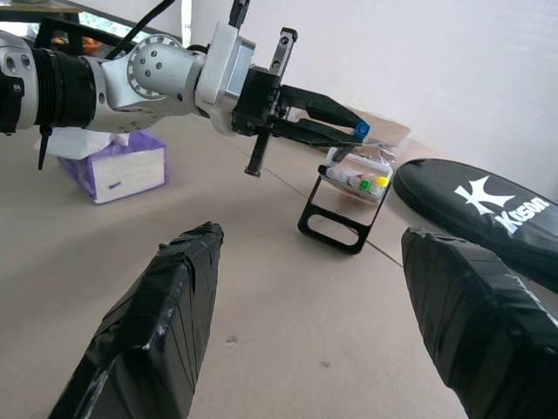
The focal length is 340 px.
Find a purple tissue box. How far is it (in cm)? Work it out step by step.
Position in the image: (120, 170)
Edge pixels: (78, 182), (167, 152)
Span in the image = sqrt((167 - 78)^2 + (182 - 152)^2) = 94 px
Real span ≈ 9.9 cm
Distance = focal length * real span / span in the image = 340 * 9.9 / 94 = 35.8 cm
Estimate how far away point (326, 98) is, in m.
0.268
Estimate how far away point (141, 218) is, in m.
0.359
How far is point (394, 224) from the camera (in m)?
0.433
